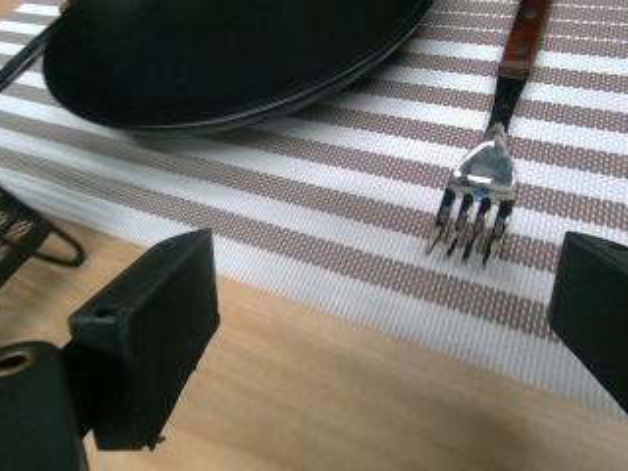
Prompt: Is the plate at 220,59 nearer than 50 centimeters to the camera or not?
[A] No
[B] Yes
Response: [B]

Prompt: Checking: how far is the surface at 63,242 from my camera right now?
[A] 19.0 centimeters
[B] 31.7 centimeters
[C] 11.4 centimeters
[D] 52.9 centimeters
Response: [A]

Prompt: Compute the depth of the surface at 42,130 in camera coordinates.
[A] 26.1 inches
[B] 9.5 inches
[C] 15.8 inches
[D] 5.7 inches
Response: [B]

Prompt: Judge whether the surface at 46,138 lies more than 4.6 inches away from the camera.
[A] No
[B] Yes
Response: [B]

